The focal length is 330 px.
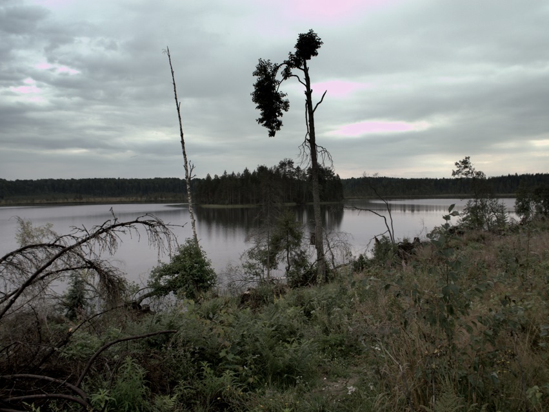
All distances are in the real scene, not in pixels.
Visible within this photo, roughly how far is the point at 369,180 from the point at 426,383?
325 inches

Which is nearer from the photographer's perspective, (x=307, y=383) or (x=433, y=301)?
(x=433, y=301)

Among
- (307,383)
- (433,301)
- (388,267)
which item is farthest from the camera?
(388,267)

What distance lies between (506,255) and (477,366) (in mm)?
5246

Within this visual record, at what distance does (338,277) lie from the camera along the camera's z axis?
9646 millimetres

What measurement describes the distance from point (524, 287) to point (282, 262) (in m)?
19.5

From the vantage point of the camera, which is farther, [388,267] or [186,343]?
[388,267]

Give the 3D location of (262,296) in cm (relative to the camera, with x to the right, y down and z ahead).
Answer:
(-32, 236, 876)

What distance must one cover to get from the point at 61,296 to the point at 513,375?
14.3 feet

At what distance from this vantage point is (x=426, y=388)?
290 cm

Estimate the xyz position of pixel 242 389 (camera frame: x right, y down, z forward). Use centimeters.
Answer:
(-35, 198, 361)

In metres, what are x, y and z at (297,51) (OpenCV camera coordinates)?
(0.76, -5.18, 11.26)

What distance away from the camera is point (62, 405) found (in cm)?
306

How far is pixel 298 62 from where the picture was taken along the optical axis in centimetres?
1149

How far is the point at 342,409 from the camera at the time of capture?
317 centimetres

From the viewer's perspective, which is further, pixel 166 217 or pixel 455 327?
pixel 166 217

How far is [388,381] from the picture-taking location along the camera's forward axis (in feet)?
10.4

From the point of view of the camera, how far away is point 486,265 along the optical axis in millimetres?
7350

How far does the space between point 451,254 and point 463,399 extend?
1.11 metres

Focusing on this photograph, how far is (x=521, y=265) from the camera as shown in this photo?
5845 mm

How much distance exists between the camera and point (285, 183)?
7001 centimetres

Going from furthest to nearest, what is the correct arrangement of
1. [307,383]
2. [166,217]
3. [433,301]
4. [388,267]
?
[166,217], [388,267], [307,383], [433,301]

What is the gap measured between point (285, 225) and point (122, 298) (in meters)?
18.3
